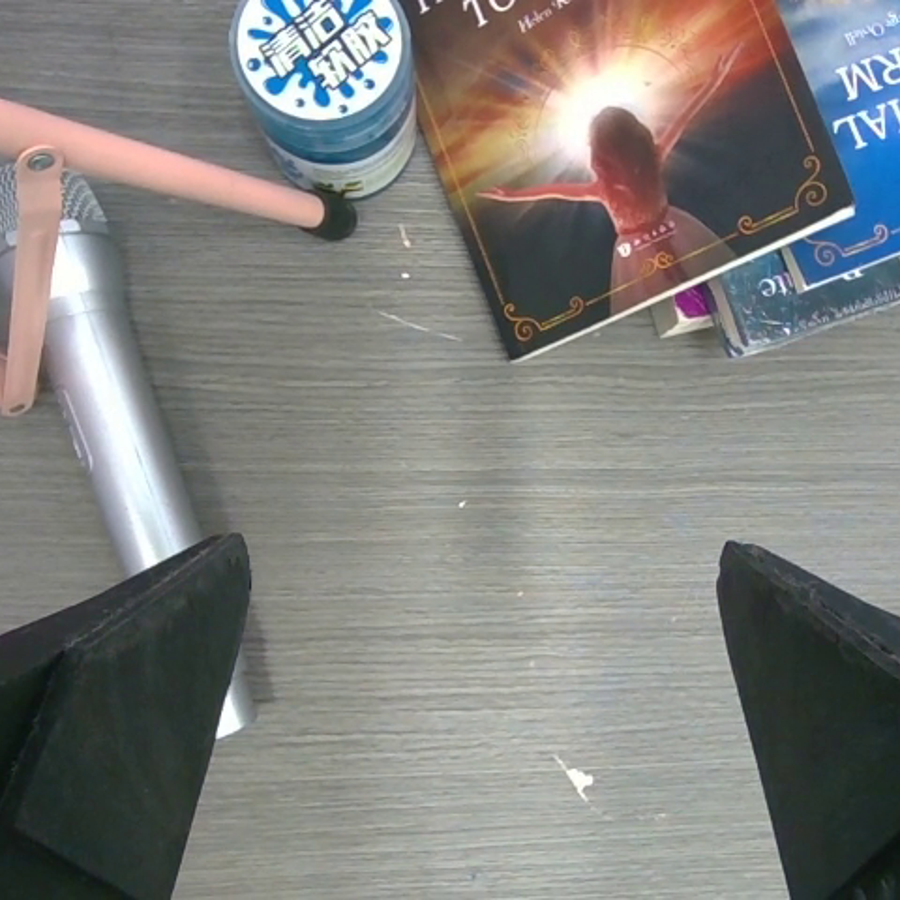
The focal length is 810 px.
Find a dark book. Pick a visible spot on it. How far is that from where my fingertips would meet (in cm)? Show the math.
Where the fingertips would meet: at (477, 552), depth ≈ 14.9 cm
Dark book: at (625, 130), depth ≈ 31.6 cm
Ahead = object depth - fingertip depth = 31.6 - 14.9 = 16.7 cm
Right of the fingertips ≈ 5.4 cm
Down from the fingertips ≈ -14.4 cm
Straight-line distance = √(ahead² + right² + down²) = √(16.7² + 5.4² + (-14.4)²) = 22.7 cm
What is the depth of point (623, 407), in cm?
35.7
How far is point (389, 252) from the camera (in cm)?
35.4
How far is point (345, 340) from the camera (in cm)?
35.0
